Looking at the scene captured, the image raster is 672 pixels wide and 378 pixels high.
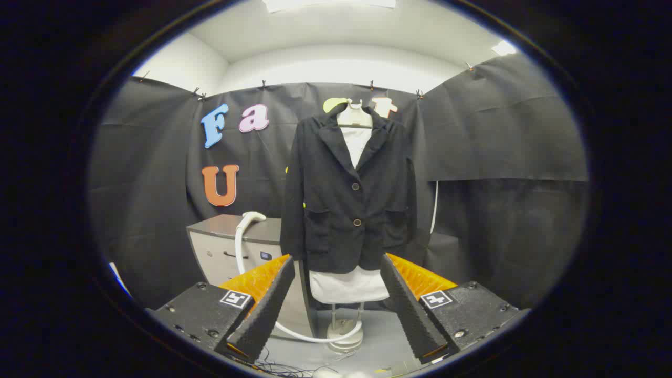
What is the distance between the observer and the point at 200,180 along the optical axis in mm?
866

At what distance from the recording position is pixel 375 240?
1.717ft

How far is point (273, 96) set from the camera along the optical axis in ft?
3.04

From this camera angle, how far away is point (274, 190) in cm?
95.3

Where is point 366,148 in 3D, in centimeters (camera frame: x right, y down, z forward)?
(8.6, -16.2, 55.4)

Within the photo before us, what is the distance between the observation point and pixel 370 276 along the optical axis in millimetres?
532

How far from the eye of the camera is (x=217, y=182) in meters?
0.90

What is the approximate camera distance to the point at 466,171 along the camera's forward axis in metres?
0.69

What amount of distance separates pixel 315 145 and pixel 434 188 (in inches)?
36.16

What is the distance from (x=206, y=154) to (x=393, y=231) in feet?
4.10

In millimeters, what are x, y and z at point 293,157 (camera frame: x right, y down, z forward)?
(-156, -127, 537)

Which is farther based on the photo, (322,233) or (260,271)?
(322,233)

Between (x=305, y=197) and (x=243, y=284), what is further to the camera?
(x=305, y=197)

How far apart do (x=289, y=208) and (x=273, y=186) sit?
51.0 centimetres

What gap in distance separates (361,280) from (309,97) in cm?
121.8

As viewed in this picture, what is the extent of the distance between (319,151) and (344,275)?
1.611 feet

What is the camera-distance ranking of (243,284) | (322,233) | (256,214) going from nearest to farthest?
(243,284) → (322,233) → (256,214)

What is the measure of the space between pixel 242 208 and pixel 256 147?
0.45 metres

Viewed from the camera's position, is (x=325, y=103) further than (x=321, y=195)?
Yes

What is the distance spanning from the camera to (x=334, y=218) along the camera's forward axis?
0.52 meters

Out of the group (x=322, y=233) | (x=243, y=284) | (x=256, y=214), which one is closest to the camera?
(x=243, y=284)

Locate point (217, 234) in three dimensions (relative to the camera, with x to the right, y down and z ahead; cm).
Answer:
(-45.4, 18.5, 47.8)

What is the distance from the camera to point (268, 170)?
94.3 centimetres
